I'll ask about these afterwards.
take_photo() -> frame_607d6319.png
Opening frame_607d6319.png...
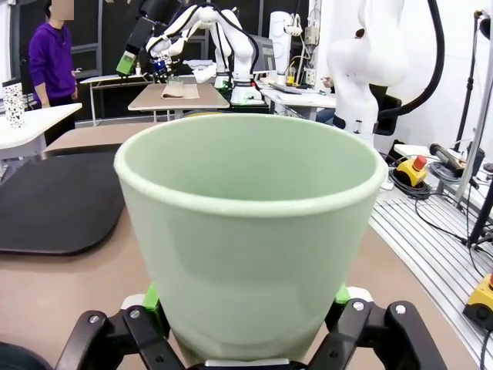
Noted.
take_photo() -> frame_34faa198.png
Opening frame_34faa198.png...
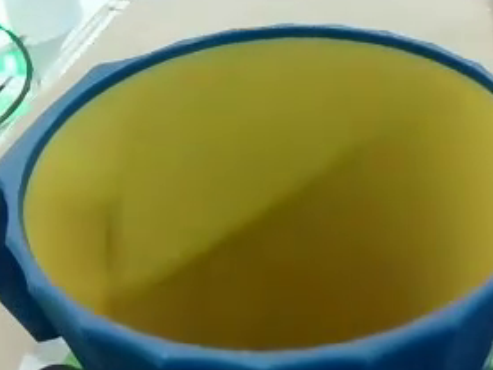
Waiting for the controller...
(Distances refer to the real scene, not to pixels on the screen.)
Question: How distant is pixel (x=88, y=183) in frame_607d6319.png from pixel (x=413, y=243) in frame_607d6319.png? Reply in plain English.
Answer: Straight line: 65.0 cm.

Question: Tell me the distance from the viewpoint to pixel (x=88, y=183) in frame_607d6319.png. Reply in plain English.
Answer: 39.5 cm.

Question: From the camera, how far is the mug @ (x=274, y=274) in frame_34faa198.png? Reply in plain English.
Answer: Its depth is about 15.2 cm.

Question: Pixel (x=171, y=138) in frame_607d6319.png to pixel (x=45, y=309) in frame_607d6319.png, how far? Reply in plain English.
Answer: About 21.0 cm apart.

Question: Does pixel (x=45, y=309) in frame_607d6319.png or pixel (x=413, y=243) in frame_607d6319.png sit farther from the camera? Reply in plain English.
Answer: Probably pixel (x=413, y=243) in frame_607d6319.png.

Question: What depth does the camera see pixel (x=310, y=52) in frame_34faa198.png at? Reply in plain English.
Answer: It's 12.2 cm away.

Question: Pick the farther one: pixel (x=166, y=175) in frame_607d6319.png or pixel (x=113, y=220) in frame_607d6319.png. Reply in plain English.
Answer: My answer is pixel (x=113, y=220) in frame_607d6319.png.

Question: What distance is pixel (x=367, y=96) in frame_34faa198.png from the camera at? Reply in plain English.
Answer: It's roughly 12.3 cm from the lens.

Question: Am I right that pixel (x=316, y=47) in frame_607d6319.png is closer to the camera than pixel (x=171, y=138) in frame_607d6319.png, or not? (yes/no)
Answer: no

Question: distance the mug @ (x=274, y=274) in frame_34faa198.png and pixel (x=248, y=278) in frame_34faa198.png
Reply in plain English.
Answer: That's roughly 0.6 cm.

